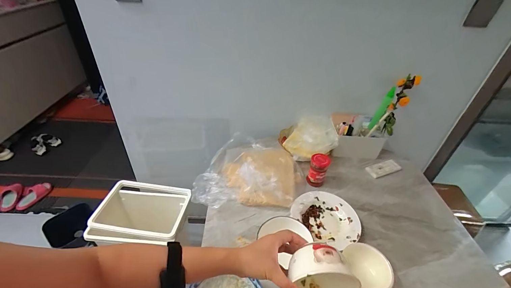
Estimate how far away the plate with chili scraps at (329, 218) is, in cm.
77.2
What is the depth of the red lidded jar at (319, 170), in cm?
89.0
